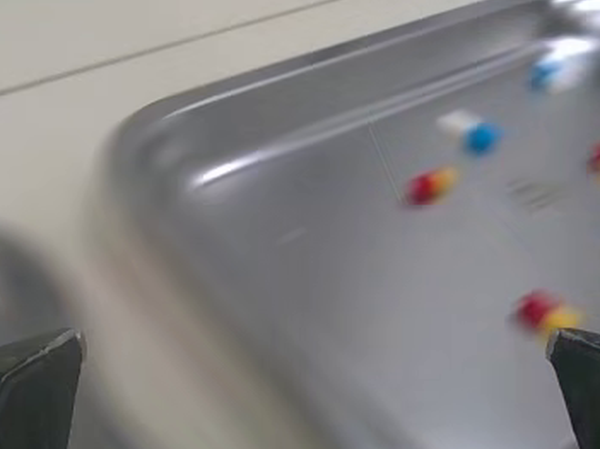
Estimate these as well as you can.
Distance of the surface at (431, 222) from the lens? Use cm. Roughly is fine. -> approximately 26 cm
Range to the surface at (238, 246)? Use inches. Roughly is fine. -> approximately 9 in
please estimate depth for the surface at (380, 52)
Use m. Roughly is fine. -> approximately 0.32 m
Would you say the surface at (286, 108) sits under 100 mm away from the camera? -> no
